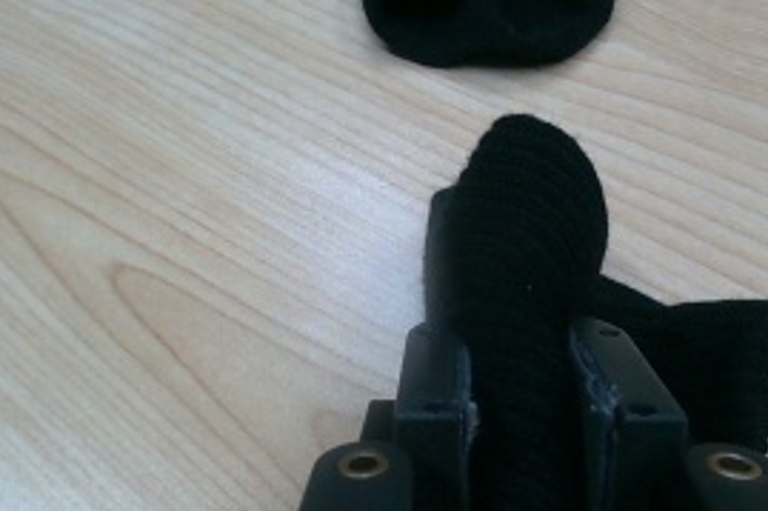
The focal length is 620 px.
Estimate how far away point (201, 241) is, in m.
0.138
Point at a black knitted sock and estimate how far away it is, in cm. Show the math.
Location: (435, 32)
Edge pixels: (378, 32), (598, 32)
Apparent size = 598 - 378 = 220 px
Physical size ≈ 5.9 cm
Distance from the camera = focal length * physical size / apparent size = 620 * 5.9 / 220 = 16.6 cm
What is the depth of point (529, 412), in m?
0.087
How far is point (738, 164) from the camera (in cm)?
14.8
